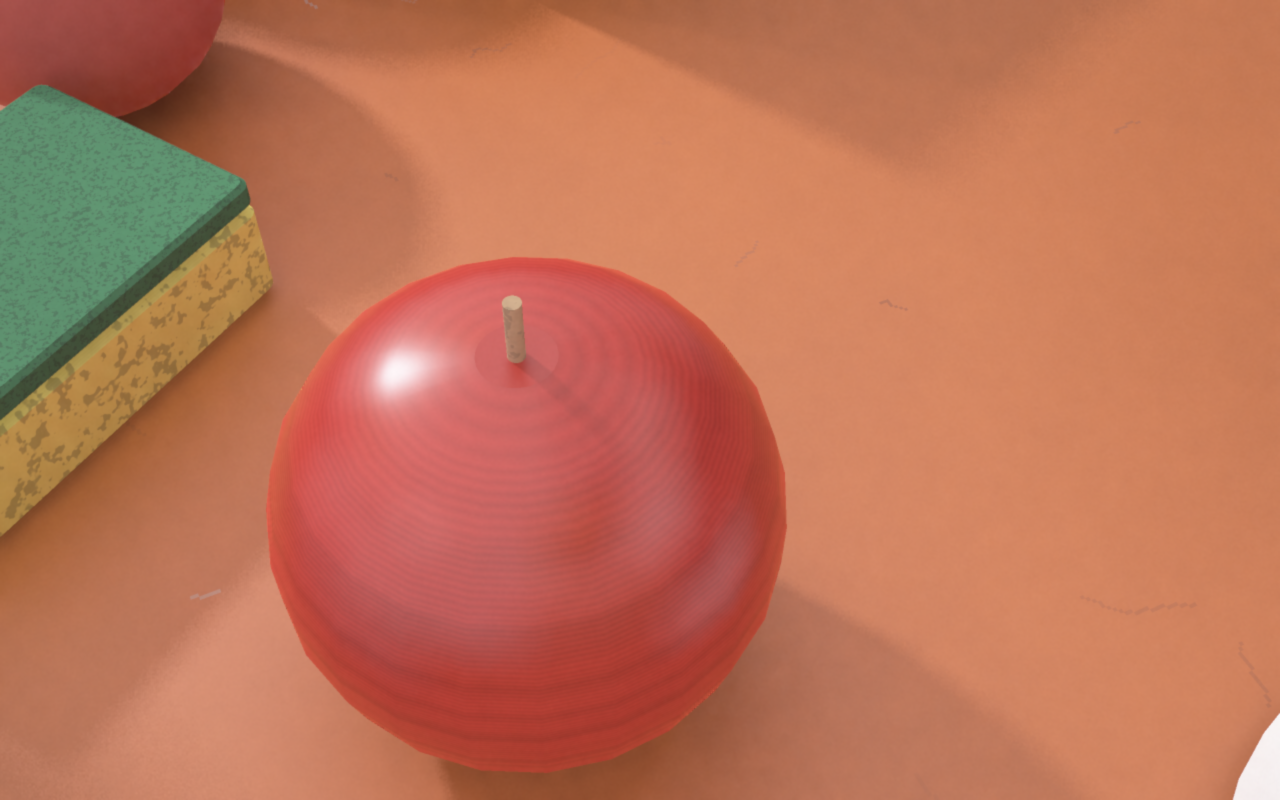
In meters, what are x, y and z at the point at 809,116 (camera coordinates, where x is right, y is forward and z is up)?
(0.039, 0.325, 0.065)

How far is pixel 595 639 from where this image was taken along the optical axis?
0.18m

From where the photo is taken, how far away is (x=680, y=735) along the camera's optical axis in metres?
0.23

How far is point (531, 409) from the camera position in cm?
18.0

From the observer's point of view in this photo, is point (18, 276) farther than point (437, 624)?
Yes

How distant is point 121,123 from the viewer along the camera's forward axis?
276 millimetres

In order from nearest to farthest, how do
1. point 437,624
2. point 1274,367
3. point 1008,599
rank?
point 437,624 < point 1008,599 < point 1274,367

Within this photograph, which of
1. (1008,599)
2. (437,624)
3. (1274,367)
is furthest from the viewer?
(1274,367)

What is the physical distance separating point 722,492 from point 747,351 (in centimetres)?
9.6

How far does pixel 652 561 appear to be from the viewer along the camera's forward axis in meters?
0.18

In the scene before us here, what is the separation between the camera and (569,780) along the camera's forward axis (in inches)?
8.78

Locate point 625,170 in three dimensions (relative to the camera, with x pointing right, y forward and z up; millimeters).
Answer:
(-3, 313, 51)

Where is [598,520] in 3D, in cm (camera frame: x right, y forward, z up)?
(-0.5, 17.7, -1.5)

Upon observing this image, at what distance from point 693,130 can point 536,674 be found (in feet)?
0.57

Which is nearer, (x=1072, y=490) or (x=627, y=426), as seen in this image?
(x=627, y=426)

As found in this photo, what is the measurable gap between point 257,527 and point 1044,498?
14.3 centimetres

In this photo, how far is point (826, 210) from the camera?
30.5 centimetres

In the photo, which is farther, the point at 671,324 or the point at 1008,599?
the point at 1008,599

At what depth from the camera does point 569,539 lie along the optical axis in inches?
6.91

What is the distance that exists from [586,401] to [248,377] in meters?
0.12

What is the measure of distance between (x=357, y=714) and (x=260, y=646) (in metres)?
0.02

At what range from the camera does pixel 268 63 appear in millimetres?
335

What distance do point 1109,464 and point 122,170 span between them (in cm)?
19.4
